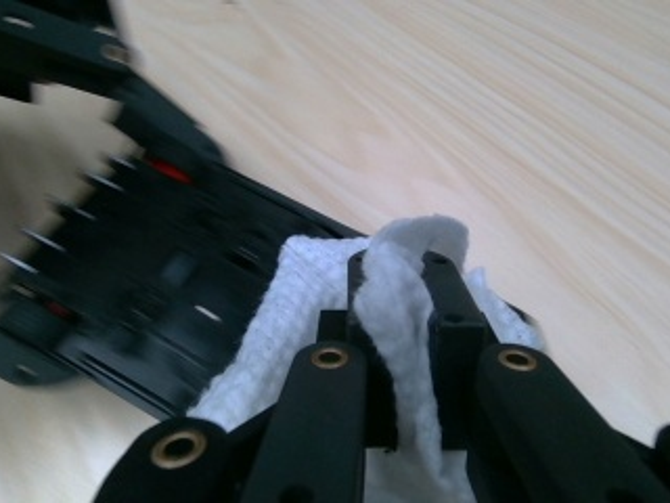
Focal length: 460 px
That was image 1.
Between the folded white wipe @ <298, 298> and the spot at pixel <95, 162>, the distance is 15cm.
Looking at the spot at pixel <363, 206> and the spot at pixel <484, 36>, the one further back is the spot at pixel <484, 36>.
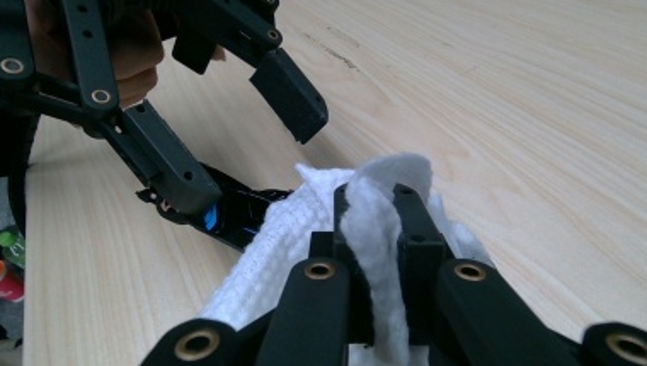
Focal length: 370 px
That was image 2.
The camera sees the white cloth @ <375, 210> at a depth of 8cm.
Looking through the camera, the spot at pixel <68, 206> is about 25cm away.
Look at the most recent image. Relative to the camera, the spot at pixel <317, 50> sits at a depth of 35cm.
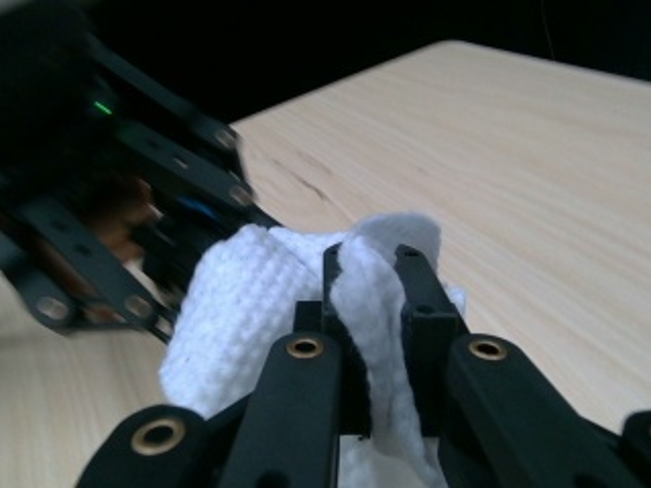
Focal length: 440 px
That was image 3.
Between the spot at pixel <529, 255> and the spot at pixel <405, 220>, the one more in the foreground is the spot at pixel <405, 220>.
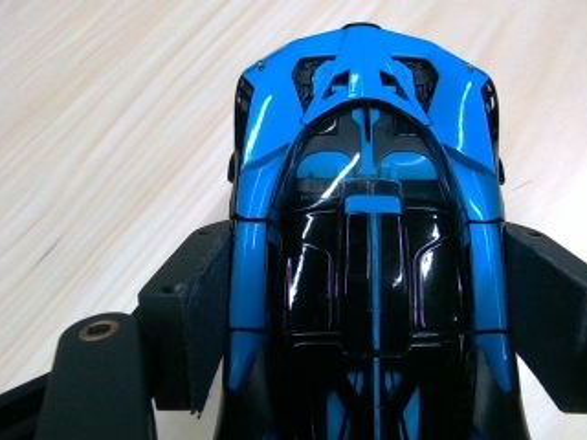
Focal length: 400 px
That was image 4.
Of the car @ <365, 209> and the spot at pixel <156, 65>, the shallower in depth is the car @ <365, 209>.
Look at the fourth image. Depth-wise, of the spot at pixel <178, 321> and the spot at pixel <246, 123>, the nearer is the spot at pixel <178, 321>.
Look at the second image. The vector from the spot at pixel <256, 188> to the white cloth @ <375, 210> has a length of 17cm.
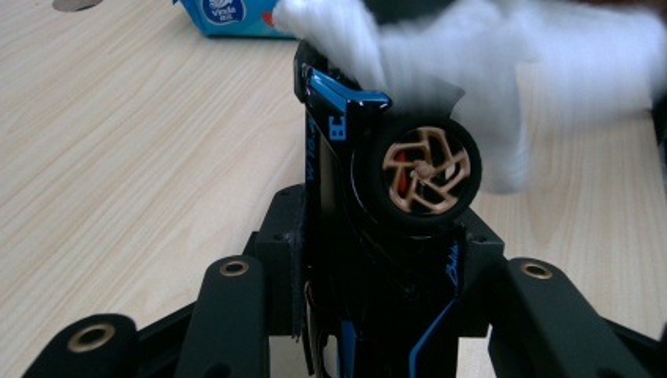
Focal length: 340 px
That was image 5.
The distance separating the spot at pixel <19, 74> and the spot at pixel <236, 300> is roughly 34cm.
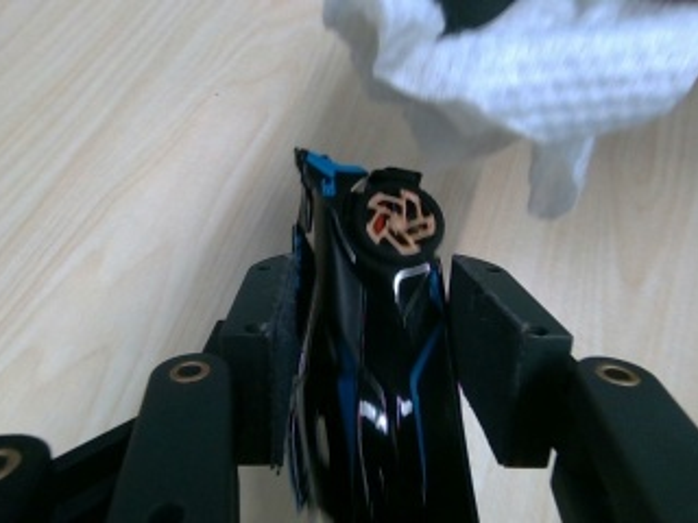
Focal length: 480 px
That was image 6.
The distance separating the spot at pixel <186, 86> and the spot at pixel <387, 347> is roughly 17cm.
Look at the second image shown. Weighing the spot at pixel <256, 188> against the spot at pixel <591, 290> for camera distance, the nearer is the spot at pixel <591, 290>.
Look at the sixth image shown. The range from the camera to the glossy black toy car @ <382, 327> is 8cm.
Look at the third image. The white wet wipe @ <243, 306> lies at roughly 9cm from the camera.
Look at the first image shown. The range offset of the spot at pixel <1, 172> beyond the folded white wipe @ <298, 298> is 10cm.
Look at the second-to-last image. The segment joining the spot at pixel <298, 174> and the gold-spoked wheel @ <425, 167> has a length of 16cm.
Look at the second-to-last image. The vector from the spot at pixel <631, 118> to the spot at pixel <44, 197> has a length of 40cm.
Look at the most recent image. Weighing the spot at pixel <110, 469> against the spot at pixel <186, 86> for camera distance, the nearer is the spot at pixel <110, 469>.
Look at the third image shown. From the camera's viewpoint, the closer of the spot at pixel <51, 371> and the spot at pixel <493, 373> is the spot at pixel <493, 373>.
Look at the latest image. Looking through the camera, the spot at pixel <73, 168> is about 18cm away.
